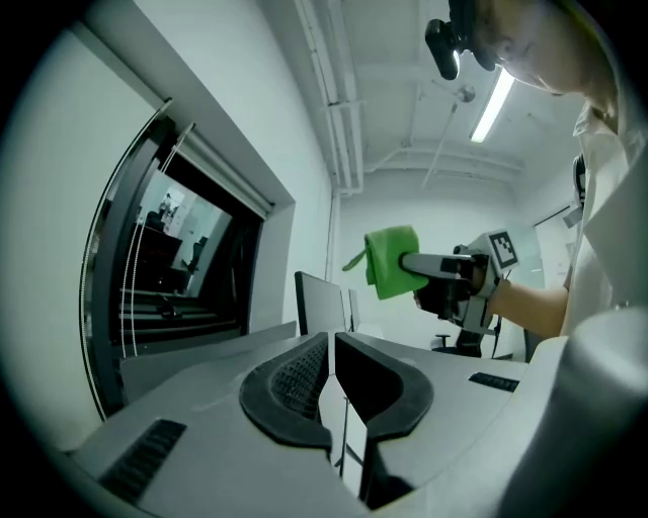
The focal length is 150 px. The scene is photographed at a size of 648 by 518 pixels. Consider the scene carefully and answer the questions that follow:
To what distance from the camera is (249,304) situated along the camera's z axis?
0.91m

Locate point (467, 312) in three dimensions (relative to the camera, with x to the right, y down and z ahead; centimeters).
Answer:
(19.5, 7.7, 16.5)

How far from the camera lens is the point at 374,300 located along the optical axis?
6.969 feet

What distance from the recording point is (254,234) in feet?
3.29

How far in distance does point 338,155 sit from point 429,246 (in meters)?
1.87

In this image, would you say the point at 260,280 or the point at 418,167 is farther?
the point at 418,167

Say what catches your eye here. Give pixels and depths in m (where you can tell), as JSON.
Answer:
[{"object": "cloth", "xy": [390, 262], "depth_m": 0.208}, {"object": "monitor", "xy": [322, 303]}]

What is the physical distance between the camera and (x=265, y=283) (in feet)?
3.06

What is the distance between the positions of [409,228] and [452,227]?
272.7cm

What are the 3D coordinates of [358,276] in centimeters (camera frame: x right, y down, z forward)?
(45.5, 28.3, 223.5)

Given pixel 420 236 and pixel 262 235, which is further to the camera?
pixel 420 236

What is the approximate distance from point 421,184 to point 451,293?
2.97 m

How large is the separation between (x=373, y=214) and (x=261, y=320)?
2.20 meters

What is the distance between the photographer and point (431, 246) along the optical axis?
2117 millimetres

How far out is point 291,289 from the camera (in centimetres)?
97.4

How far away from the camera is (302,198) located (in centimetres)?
114.4

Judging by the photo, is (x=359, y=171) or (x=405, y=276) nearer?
(x=405, y=276)

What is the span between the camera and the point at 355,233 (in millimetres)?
2384
